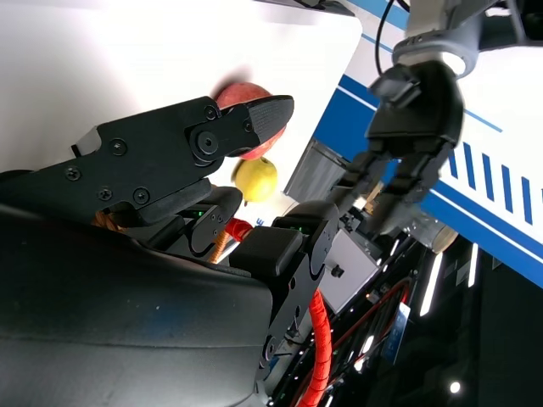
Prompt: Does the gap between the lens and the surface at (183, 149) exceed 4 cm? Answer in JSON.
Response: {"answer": true}

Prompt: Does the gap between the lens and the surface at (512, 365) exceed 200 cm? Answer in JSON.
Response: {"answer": true}

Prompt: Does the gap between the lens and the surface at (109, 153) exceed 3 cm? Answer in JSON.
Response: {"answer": true}

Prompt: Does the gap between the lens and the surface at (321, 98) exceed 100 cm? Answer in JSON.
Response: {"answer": false}

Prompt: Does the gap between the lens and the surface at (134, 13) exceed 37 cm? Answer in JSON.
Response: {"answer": false}

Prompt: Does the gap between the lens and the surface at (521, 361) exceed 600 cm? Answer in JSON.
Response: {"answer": false}

